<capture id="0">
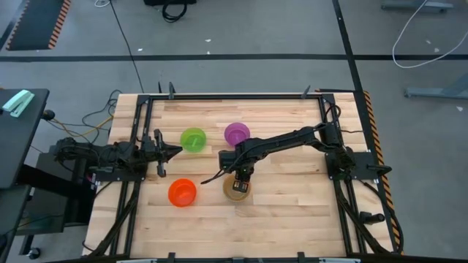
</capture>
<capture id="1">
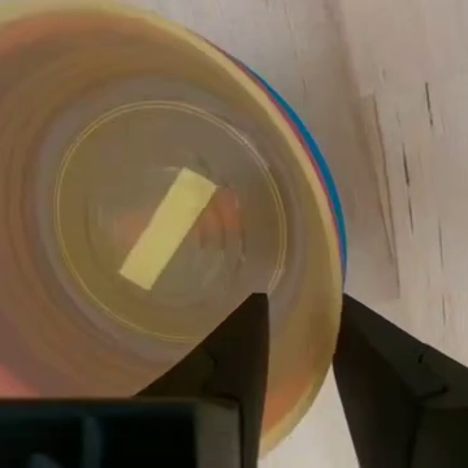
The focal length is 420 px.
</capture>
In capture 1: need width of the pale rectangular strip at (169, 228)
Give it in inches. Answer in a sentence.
The width across the pale rectangular strip at (169, 228) works out to 0.5in.
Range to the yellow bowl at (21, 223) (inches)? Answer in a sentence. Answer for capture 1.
In camera coordinates, the yellow bowl at (21, 223) has a depth of 5.2in.
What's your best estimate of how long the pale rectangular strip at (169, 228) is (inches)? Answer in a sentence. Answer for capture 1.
Physically, the pale rectangular strip at (169, 228) is about 1.7in in length.
